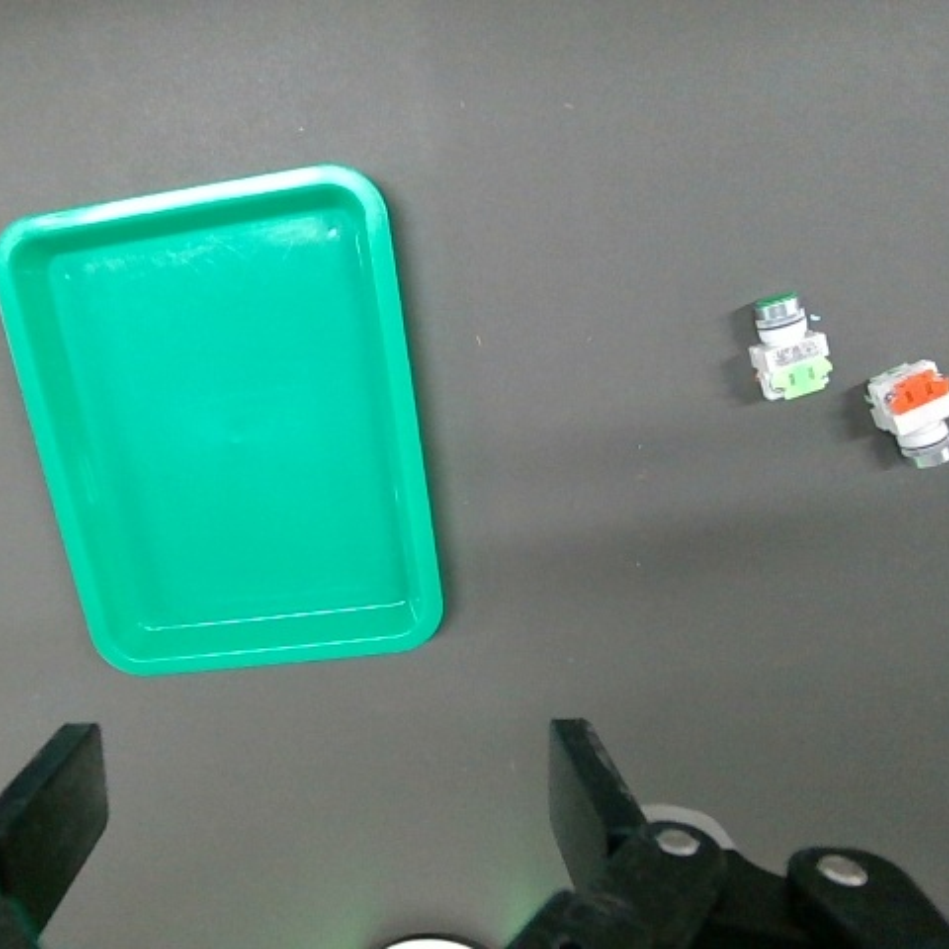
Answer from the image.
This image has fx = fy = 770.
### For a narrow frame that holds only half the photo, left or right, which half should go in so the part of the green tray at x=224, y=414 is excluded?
Right

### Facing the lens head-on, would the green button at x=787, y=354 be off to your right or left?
Left

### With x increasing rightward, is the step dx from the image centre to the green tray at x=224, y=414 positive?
No

